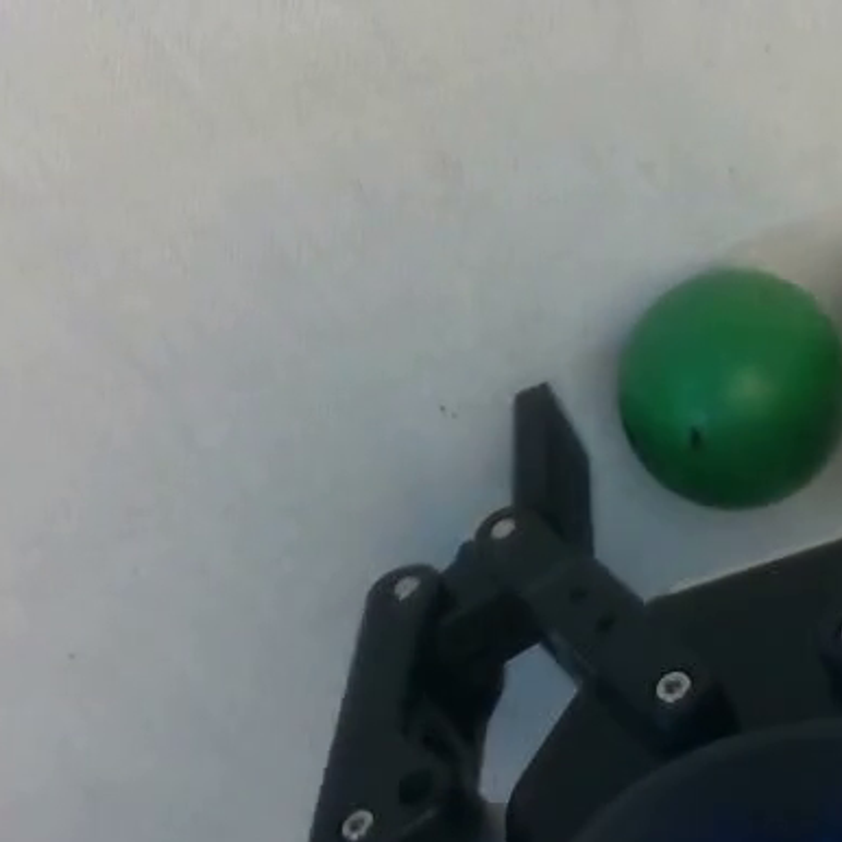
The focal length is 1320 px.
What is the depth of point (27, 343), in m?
0.271
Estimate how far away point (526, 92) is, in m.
0.241
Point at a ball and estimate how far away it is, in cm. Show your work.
Position in the image: (731, 387)
Edges: (734, 267), (734, 509)
Apparent span = 509 - 267 = 242 px
True span ~ 4.4 cm
Depth = focal length * true span / apparent span = 1320 * 4.4 / 242 = 24.0 cm
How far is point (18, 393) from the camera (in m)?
0.277
